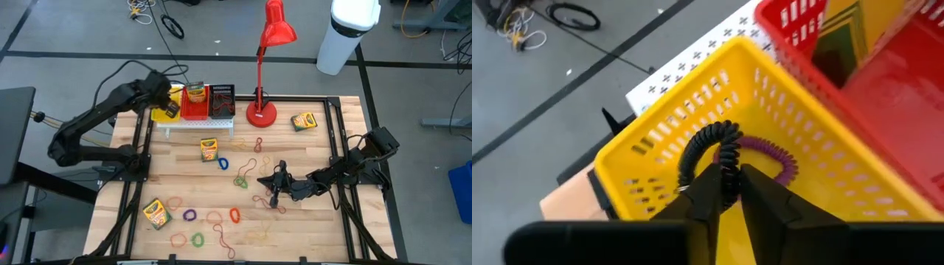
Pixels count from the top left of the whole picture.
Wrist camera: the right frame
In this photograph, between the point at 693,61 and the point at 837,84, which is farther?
the point at 693,61

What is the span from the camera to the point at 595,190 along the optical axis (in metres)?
0.325

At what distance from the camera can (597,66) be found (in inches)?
59.63

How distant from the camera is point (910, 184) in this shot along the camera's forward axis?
0.103 meters

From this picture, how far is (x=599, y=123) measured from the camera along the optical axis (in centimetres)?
140.5

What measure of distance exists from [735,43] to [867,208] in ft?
0.393

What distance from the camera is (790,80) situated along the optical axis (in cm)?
12.0

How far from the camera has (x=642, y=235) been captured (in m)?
0.034

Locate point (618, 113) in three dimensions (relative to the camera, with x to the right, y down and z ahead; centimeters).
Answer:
(-53.3, -12.2, 138.7)

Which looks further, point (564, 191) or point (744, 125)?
point (564, 191)

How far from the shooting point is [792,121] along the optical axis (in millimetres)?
141

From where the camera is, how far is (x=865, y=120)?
0.107m

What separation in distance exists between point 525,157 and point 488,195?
33.9 cm

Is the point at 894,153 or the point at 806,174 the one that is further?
the point at 806,174

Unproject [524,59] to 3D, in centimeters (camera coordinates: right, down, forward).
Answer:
(-135.2, -54.9, 171.6)

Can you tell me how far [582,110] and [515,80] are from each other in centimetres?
68.8
